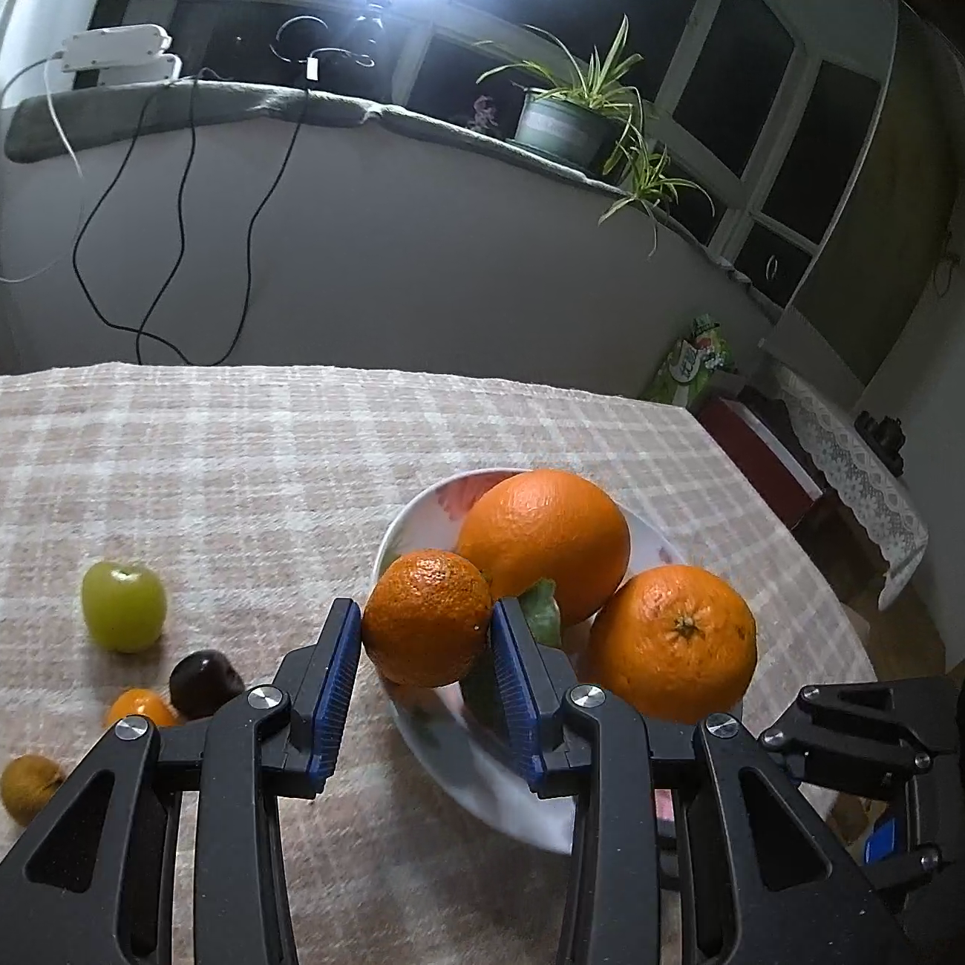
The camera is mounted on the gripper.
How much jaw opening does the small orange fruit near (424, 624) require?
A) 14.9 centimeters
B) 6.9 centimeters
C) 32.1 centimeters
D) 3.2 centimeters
D)
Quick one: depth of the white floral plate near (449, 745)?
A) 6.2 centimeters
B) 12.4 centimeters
B)
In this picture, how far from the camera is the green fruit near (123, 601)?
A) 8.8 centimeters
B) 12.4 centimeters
B)
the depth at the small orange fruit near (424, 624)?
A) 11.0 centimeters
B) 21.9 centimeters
A)
